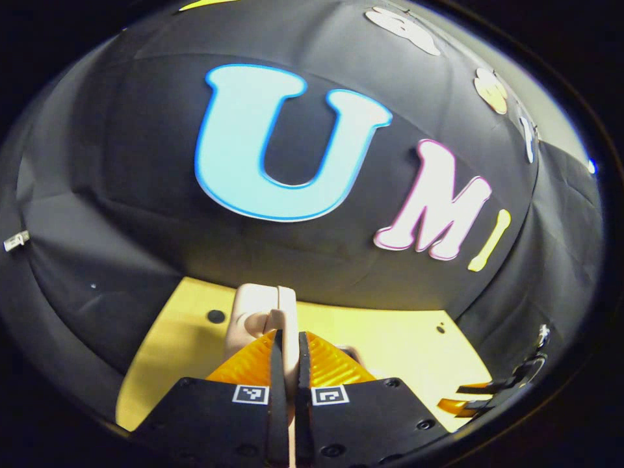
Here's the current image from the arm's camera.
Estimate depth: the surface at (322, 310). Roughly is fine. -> That's 63 centimeters.
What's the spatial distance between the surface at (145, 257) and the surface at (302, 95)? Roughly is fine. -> Somewhere around 58 centimeters.
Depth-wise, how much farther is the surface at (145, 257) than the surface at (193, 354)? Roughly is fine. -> It's 9 centimeters farther away.
